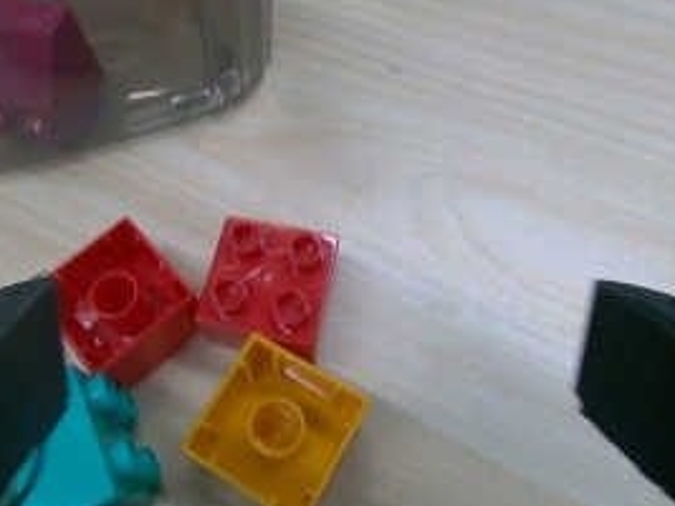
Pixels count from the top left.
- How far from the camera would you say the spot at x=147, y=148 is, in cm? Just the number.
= 18.3
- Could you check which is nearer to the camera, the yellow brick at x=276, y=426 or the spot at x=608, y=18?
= yellow brick at x=276, y=426
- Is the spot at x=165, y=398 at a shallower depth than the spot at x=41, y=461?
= no
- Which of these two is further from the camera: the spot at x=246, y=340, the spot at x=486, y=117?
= spot at x=486, y=117
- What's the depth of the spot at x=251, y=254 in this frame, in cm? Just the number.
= 14.3
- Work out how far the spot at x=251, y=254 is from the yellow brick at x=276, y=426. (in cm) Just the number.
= 4.4
